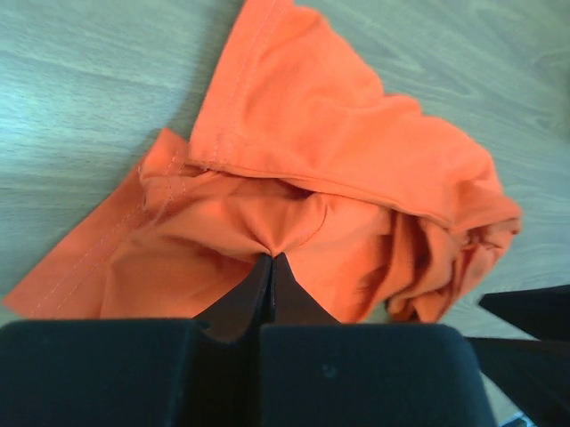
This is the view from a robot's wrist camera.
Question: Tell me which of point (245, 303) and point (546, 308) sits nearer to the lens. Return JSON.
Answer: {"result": "point (245, 303)"}

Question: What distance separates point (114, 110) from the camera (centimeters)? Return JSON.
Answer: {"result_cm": 16.8}

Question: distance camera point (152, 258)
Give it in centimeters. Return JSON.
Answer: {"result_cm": 17.5}

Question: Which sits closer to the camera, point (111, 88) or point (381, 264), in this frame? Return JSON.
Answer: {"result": "point (111, 88)"}

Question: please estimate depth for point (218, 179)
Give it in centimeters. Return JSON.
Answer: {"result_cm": 17.9}

